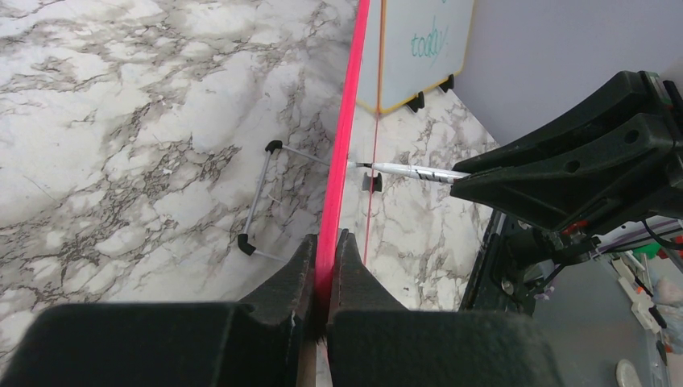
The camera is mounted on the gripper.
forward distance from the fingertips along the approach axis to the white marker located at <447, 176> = 9.9 centimetres
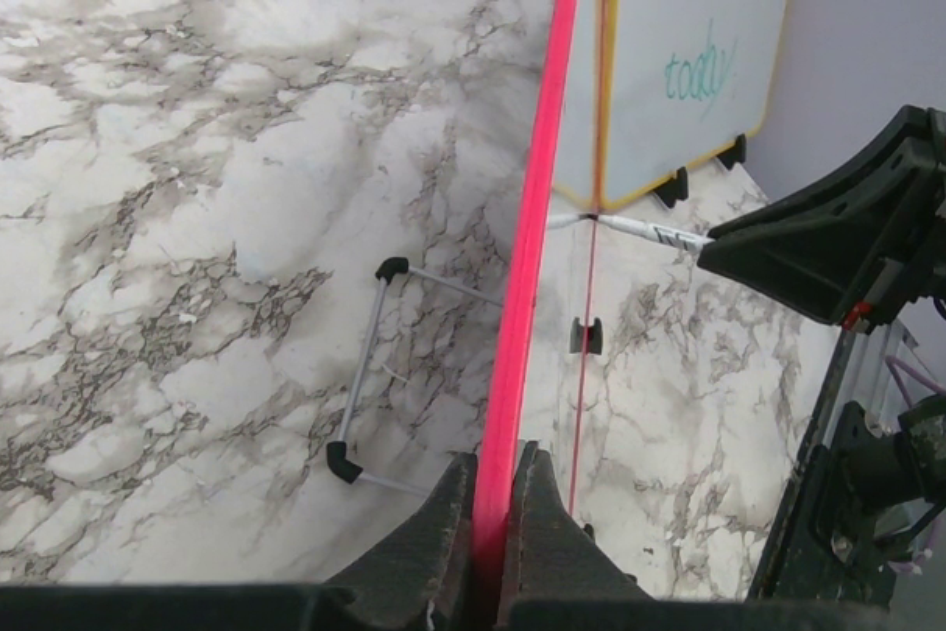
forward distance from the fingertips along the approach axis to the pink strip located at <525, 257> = 2.4 centimetres
